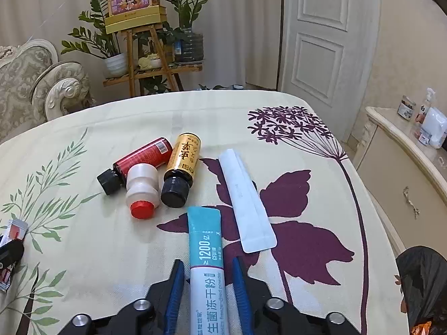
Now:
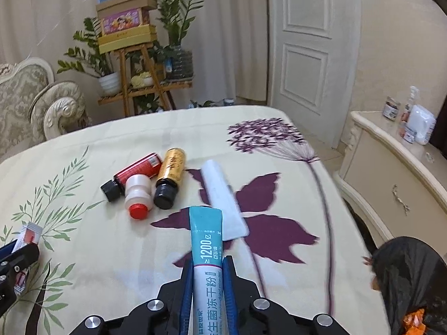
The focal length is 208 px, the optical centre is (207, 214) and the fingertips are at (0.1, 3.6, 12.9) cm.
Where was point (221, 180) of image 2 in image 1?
[243, 174]
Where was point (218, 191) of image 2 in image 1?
[241, 188]
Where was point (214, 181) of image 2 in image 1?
[235, 175]
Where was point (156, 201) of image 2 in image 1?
[165, 197]
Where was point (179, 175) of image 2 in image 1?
[193, 166]
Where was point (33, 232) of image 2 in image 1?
[18, 228]
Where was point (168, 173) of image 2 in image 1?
[179, 162]
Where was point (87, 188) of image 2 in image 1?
[83, 177]
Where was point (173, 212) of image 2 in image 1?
[185, 211]
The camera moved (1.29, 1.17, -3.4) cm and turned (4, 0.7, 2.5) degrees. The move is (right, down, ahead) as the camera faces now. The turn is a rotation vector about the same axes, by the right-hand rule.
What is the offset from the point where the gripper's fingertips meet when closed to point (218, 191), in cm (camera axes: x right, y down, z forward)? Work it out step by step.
Same point in image 1: (241, 188)
Lens distortion: small
With the camera's turn undone = (241, 188) rotated by (-4, -0.7, -2.5) degrees = (237, 201)
Shift in x = 237 - 218 = 19 px
Pixels from centre = 237 - 207 = 30 px
Depth = (focal length · move right - pixels from centre · move ahead) / shift = (208 · 1.29 - 30 · (-3.4)) / 19 = (268.32 - (-102)) / 19 = 370.32 / 19 = 19.5 cm
Right of the camera = (x - centre x) · depth / focal length = (218 - 207) · 19.5 / 208 = 1.0 cm
Down from the camera = (y - centre y) · depth / focal length = (191 - 214) · 19.5 / 208 = -2.2 cm
From the fingertips = (right, down, depth) - fingertips = (1.0, -2.2, 19.5) - (0.1, 3.6, 12.9) = (0.9, -5.8, 6.6) cm
Would the fingertips close on that exact spot? no
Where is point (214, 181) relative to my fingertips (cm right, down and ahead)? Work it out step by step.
Same point in image 1: (235, 175)
Lens distortion: small
With the camera's turn undone = (235, 175) rotated by (-4, -0.7, -2.5) degrees = (231, 189)
Shift in x = 231 - 214 = 17 px
Pixels from centre = 231 - 207 = 24 px
Depth = (focal length · move right - pixels from centre · move ahead) / shift = (208 · 1.29 - 24 · (-3.4)) / 17 = (268.32 - (-81.6)) / 17 = 349.92 / 17 = 20.6 cm
Right of the camera = (x - centre x) · depth / focal length = (214 - 207) · 20.6 / 208 = 0.7 cm
Down from the camera = (y - centre y) · depth / focal length = (181 - 214) · 20.6 / 208 = -3.3 cm
From the fingertips = (right, down, depth) - fingertips = (0.7, -3.3, 20.6) - (0.1, 3.6, 12.9) = (0.6, -6.9, 7.7) cm
Would the fingertips close on that exact spot? no
